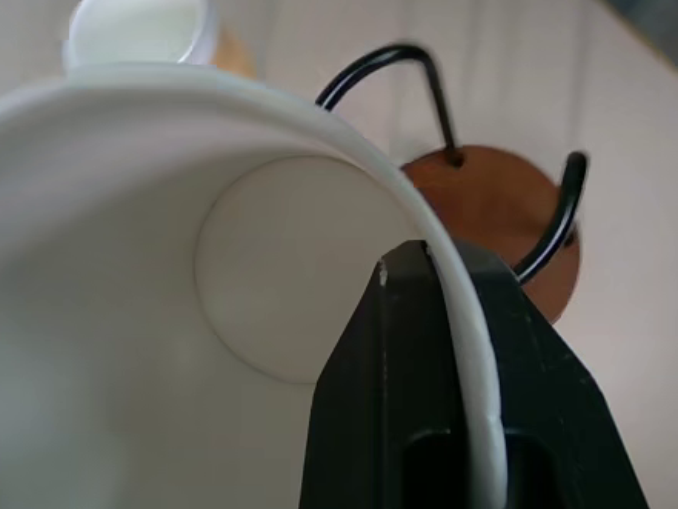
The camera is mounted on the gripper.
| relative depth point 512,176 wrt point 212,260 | 13.6 centimetres |
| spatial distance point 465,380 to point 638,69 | 27.2 centimetres |
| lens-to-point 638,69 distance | 27.7 centimetres |
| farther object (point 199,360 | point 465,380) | Point 199,360 |
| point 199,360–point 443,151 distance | 18.4 centimetres |
